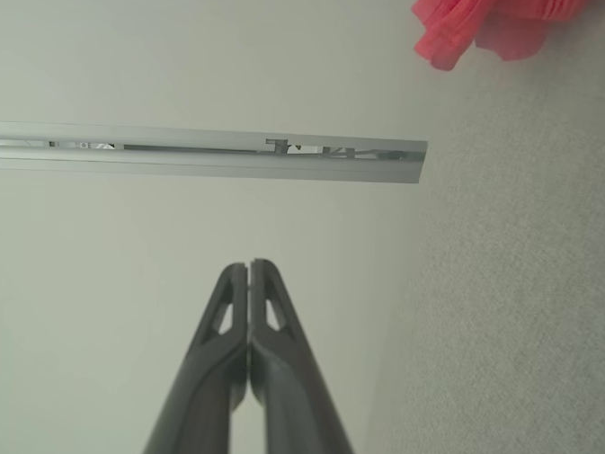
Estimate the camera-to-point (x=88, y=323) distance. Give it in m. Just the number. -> 0.864
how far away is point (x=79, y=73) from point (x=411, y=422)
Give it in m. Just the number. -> 0.652
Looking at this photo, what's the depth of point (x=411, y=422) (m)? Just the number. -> 0.391
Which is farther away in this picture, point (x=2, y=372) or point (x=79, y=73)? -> point (x=2, y=372)
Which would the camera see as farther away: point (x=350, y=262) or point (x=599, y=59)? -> point (x=350, y=262)
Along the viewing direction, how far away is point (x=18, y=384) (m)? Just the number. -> 0.930
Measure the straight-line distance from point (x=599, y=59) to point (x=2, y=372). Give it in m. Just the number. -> 1.149
